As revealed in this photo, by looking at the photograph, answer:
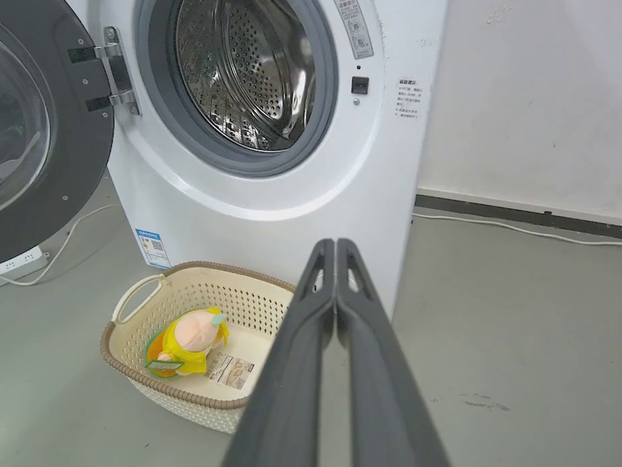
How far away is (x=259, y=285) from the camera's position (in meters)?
0.628

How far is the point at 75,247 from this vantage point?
0.975 meters

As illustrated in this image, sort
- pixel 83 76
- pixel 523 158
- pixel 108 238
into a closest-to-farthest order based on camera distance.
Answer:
pixel 83 76 → pixel 523 158 → pixel 108 238

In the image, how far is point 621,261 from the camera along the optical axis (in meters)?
0.832

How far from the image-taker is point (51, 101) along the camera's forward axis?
48.9cm

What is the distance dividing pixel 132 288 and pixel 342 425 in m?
0.416

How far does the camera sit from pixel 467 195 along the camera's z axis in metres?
1.003

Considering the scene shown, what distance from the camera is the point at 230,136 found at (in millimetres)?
646

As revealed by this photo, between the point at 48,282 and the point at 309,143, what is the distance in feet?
2.589

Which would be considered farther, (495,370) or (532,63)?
(532,63)

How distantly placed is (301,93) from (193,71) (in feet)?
0.953

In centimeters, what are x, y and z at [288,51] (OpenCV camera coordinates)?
(-5.4, -44.5, 80.3)

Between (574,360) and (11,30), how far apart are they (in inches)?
41.76

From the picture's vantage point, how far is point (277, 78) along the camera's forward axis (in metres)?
0.847

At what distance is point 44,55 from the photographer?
1.518ft

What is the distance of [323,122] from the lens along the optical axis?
48.9cm

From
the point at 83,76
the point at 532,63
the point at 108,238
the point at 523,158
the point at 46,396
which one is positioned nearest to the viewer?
the point at 83,76

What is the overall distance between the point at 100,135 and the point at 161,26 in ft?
0.668

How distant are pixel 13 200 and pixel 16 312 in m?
0.447

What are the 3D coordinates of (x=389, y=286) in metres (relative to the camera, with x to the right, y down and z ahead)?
(0.143, 0.096, 0.602)

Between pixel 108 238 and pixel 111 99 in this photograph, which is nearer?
pixel 111 99

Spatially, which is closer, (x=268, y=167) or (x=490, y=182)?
(x=268, y=167)

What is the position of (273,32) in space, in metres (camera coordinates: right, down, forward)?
(-0.088, -0.480, 0.784)
